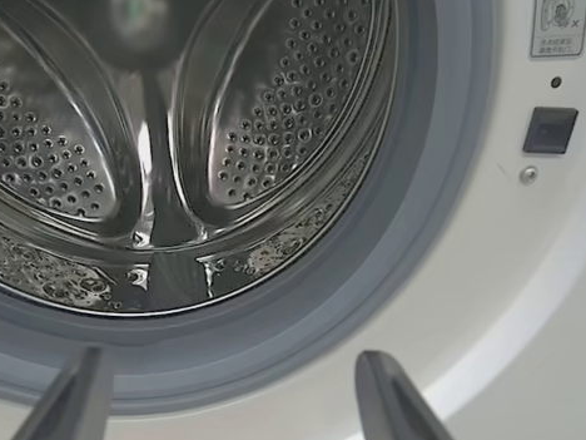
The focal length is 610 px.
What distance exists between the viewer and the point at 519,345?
341 mm

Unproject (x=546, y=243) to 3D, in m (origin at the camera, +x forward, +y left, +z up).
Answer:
(0.342, -0.137, -0.014)

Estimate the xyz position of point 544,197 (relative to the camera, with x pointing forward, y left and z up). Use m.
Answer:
(0.330, -0.129, 0.010)

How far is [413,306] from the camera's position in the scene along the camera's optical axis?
1.136ft

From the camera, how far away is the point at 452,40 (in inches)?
11.57

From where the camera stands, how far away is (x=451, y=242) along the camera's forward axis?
1.096ft

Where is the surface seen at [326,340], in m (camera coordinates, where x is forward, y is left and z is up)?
(0.348, -0.019, -0.070)

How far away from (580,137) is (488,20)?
0.247ft

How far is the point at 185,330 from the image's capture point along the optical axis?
0.359m

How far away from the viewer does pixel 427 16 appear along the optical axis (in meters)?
0.291

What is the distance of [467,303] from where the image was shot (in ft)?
1.149

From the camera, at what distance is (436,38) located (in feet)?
0.964

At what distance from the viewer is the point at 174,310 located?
1.193ft
